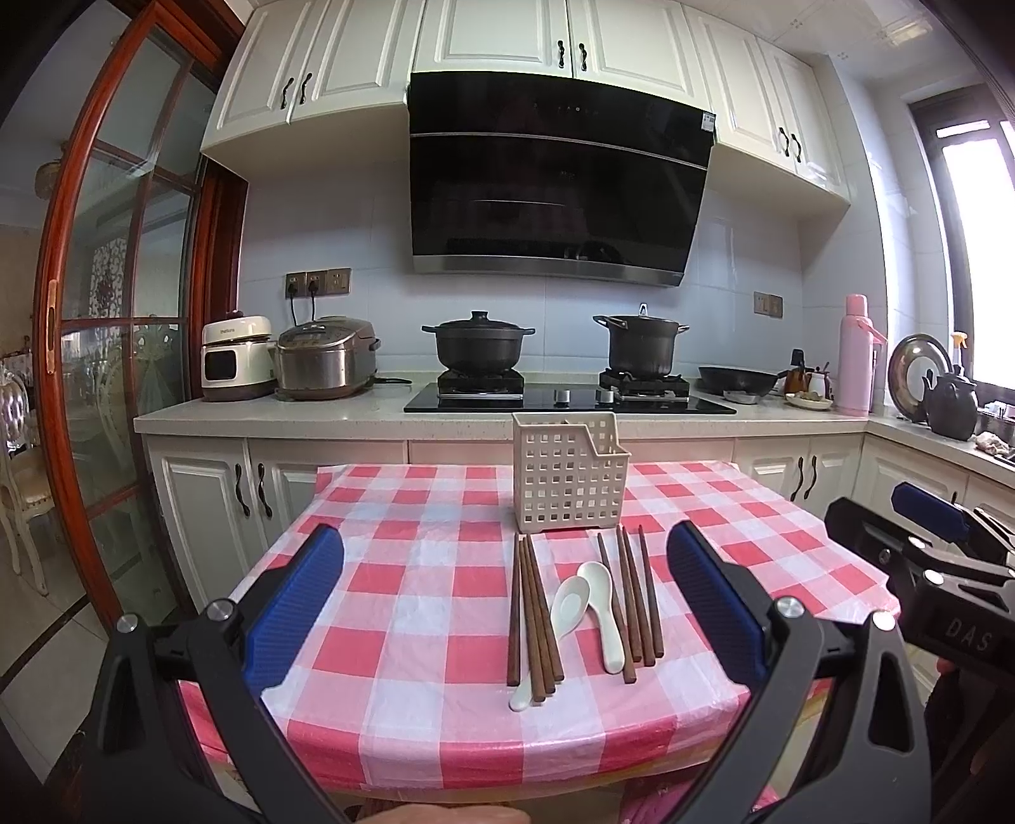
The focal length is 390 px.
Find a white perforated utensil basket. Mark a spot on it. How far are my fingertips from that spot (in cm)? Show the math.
Where the fingertips would meet: pixel (505, 519), depth ≈ 13.1 cm
White perforated utensil basket: pixel (569, 456), depth ≈ 48.4 cm
Ahead = object depth - fingertip depth = 48.4 - 13.1 = 35.3 cm
Right of the fingertips ≈ 7.9 cm
Down from the fingertips ≈ 1.3 cm
Total distance = √(ahead² + right² + down²) = √(35.3² + 7.9² + 1.3²) = 36.2 cm
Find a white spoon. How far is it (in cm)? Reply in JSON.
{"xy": [601, 585], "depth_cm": 36.3}
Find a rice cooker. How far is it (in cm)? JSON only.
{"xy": [238, 367], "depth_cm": 90.2}
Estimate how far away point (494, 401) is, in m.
0.933
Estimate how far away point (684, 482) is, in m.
0.686
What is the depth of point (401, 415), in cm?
78.3
